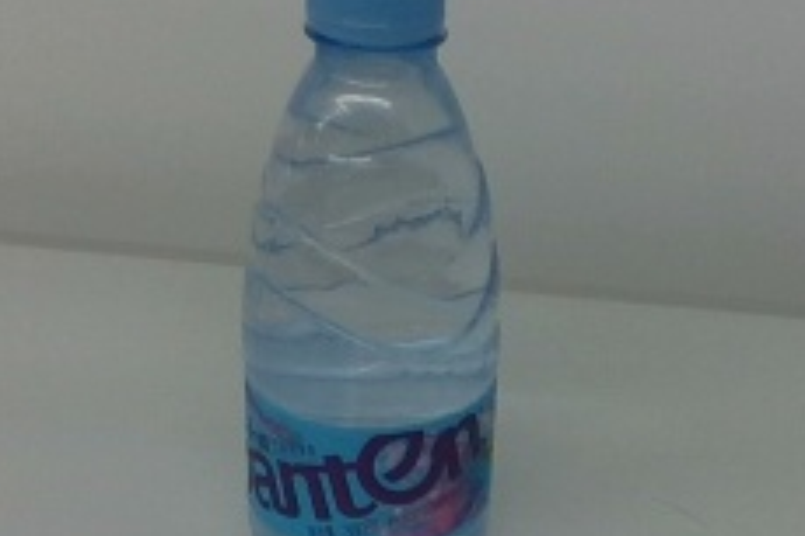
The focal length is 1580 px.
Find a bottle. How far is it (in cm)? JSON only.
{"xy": [369, 285], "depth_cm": 35.7}
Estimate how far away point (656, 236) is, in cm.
62.6
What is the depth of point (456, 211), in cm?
36.2
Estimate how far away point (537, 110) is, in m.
0.604
